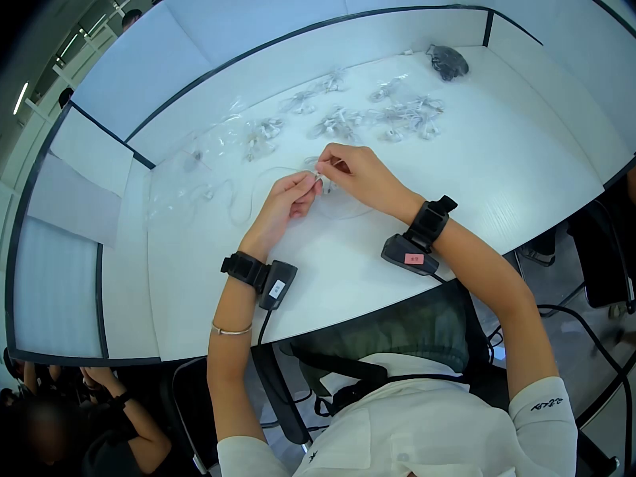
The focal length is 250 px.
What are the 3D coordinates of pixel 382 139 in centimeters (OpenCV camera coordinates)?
(10.3, -16.3, 36.7)

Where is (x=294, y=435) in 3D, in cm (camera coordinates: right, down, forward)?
(-5.1, 36.1, 34.0)

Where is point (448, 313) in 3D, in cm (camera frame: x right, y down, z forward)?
(23.8, 14.0, 38.8)

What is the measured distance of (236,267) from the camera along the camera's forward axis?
30.2 centimetres

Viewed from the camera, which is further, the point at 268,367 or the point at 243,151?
the point at 243,151

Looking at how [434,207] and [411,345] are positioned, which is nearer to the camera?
[434,207]

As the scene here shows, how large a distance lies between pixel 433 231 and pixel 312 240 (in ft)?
0.56

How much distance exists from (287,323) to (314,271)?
0.08 meters

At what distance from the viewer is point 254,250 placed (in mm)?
312

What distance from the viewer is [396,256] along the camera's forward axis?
275 mm

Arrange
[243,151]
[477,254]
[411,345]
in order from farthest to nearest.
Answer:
[243,151], [411,345], [477,254]

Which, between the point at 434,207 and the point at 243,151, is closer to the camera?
the point at 434,207

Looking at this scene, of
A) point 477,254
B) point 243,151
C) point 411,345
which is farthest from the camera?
point 243,151

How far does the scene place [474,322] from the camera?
1.503 feet

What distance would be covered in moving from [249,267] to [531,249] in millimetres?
939

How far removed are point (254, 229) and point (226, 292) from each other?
9.4cm

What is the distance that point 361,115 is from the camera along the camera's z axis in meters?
0.39

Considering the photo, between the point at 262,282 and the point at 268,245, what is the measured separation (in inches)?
1.94

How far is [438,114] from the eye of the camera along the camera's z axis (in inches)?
13.87

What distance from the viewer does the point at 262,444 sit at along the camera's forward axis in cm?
19.8

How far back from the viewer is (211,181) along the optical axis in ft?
1.43

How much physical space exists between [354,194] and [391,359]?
0.27m

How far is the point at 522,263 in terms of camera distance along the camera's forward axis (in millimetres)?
705
